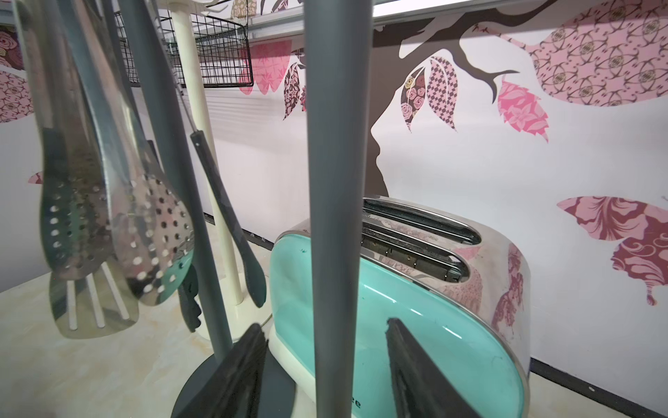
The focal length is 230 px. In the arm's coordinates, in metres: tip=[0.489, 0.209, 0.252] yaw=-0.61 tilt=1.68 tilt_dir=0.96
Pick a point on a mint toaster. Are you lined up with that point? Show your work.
Mint toaster: at (469, 328)
Going straight down, the gripper lands at: (327, 334)
Offset right in the image ≈ 0.093 m
Offset up in the image ≈ 0.045 m
Image right, in the arm's axes = (cos(yaw), sin(yaw)) = (cos(-0.61), sin(-0.61)) = (0.820, -0.573)
Image up, in the arm's axes = (-sin(yaw), cos(yaw)) = (0.573, 0.820)
Move = offset right × image right + offset up × image up = 0.093 × (0.820, -0.573) + 0.045 × (0.573, 0.820) = (0.102, -0.016) m
Target = tip + move = (0.489, 0.209) + (0.102, -0.016) = (0.591, 0.193) m
Distance to move = √(0.102² + (-0.016)²) = 0.103 m
Lined up (within 0.02 m)? 0.103 ≥ 0.02, so no
